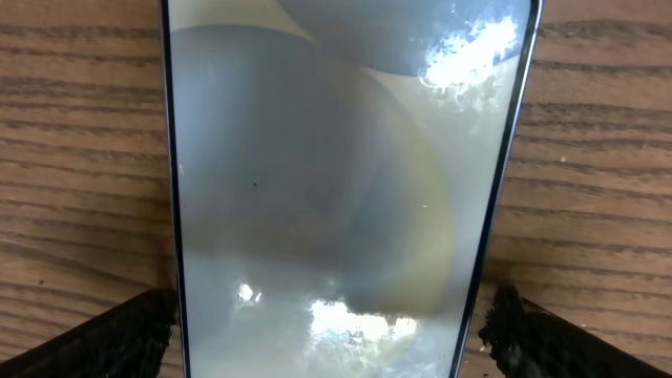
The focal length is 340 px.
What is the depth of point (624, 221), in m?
0.086
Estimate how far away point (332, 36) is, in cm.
7.3
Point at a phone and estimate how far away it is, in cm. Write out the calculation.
Position in the image: (343, 99)
Opposite edges: (172, 188), (499, 188)
Apparent size = 499 - 172 = 327 px
True size ≈ 8.1 cm
Distance = focal length · true size / apparent size = 340 · 8.1 / 327 = 8.4 cm
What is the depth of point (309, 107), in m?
0.077
